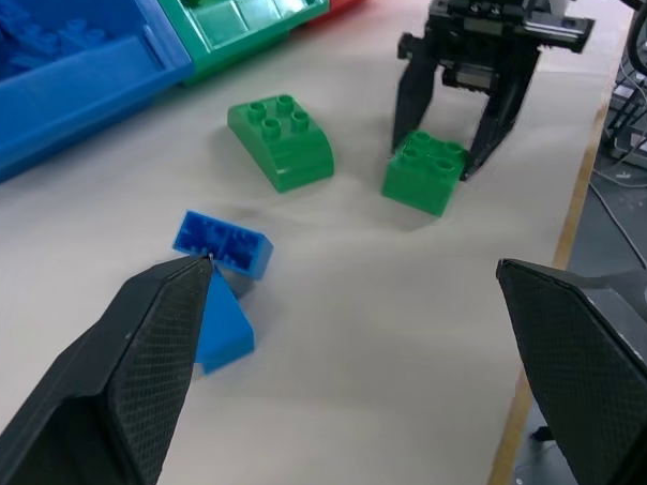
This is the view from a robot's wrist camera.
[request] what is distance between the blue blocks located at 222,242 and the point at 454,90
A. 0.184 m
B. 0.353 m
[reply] A
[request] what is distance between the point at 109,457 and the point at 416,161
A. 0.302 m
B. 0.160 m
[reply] B
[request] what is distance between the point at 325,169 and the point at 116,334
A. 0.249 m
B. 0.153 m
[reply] B
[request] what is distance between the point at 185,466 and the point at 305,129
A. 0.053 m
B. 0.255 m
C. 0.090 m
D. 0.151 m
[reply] D
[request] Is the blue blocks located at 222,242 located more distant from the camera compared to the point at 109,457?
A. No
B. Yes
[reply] B
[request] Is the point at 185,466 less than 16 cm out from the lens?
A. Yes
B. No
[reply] A
